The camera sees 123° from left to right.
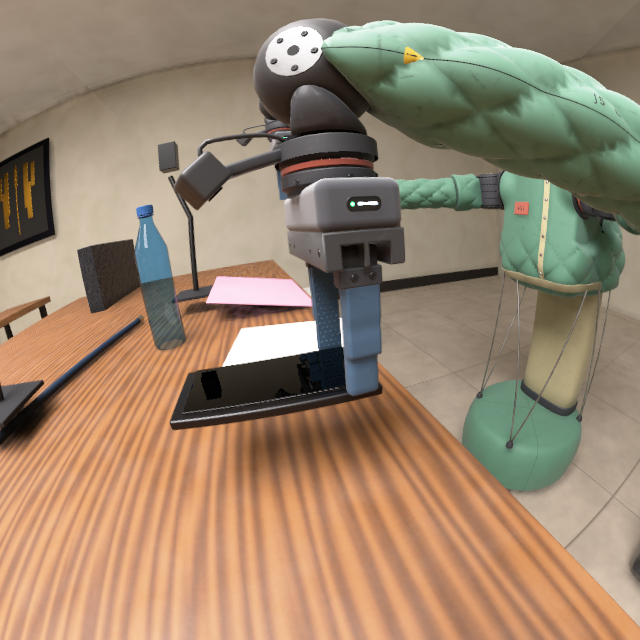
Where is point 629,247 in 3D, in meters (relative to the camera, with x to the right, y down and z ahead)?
(3.294, -0.772, 1.887)

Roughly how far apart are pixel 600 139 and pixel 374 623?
291mm

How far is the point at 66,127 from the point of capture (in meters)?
2.018

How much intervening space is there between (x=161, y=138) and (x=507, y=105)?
135.97 inches

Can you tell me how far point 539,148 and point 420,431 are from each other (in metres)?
0.251

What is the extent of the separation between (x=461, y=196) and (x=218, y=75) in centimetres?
313.6

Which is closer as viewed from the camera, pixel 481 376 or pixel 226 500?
pixel 226 500

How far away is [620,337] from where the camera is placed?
5.518 feet

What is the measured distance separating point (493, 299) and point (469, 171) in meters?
1.914

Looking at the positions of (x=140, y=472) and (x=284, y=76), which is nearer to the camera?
(x=284, y=76)

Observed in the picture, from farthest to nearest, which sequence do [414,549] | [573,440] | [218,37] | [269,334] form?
1. [218,37]
2. [573,440]
3. [269,334]
4. [414,549]

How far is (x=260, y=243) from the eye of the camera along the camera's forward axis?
3100 mm

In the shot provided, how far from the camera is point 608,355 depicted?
58.86 inches

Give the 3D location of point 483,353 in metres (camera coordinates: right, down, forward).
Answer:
(1.146, 0.235, 1.875)

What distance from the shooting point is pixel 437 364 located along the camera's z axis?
6.000ft

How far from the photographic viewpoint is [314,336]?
50.8 cm

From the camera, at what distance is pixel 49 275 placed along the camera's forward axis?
8.127 feet

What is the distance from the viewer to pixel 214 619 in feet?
0.346

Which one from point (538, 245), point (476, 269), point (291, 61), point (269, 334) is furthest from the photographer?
point (476, 269)

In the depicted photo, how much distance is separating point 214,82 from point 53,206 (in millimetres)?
2288

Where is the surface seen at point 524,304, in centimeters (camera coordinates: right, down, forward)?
(221.6, -16.8, 272.0)

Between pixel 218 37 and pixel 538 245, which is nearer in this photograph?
pixel 538 245

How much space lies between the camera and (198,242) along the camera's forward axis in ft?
9.573
